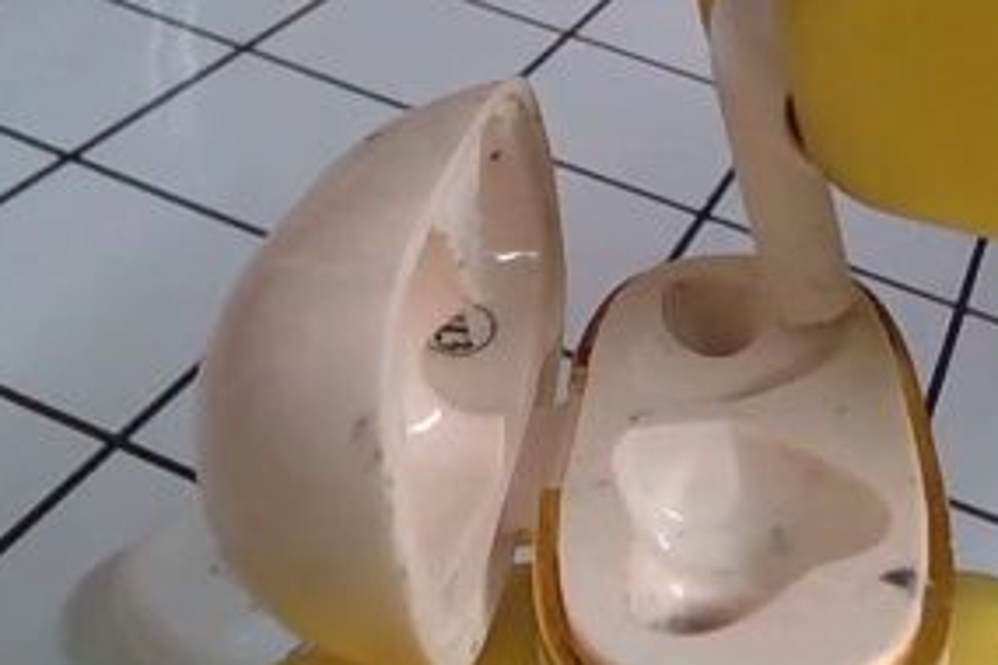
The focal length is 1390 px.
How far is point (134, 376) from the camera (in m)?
0.392
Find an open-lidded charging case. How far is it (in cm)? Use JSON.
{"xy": [730, 502], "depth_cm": 8.0}
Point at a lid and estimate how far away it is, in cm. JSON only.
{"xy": [386, 344], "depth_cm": 6.5}
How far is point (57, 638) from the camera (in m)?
0.317
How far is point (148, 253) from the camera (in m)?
0.437
